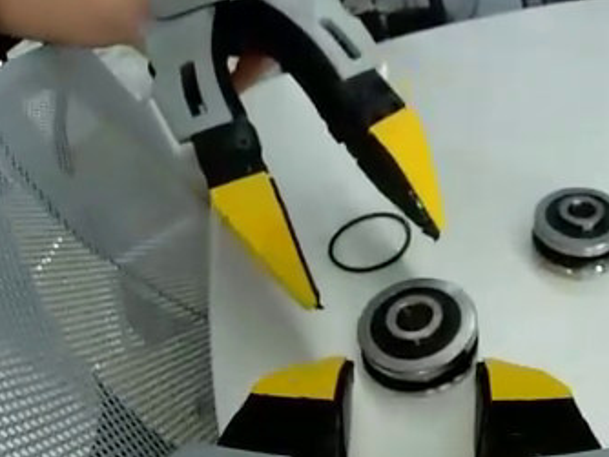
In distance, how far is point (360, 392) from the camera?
13.1cm

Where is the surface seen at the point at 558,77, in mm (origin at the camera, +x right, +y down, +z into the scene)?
(231, -138, 279)

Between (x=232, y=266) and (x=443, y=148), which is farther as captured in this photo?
(x=443, y=148)

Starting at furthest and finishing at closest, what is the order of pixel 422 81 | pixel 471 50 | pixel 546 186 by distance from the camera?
pixel 471 50
pixel 422 81
pixel 546 186

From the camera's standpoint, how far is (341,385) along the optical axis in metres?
0.099

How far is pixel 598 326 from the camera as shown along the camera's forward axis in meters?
0.108

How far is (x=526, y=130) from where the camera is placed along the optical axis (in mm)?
226

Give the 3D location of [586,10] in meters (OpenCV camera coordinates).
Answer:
(0.492, -0.394, 0.474)

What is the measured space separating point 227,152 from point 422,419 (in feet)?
0.358

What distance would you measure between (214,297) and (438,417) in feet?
0.424

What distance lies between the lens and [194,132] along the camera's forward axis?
0.417ft

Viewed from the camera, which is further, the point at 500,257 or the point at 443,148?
the point at 443,148

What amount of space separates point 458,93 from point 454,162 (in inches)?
4.96

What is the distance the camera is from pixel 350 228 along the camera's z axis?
0.685ft

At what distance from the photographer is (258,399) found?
9.1cm

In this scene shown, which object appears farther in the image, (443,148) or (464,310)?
(443,148)

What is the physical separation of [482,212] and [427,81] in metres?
0.236

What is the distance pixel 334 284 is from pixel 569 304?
10.3 cm

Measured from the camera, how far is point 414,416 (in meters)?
0.116

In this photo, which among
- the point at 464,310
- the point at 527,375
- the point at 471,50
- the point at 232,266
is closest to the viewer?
the point at 527,375

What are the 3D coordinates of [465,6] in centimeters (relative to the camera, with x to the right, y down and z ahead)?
(89.1, -130.3, 183.7)

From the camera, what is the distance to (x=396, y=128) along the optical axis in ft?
0.436

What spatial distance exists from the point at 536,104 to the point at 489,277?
18.7cm
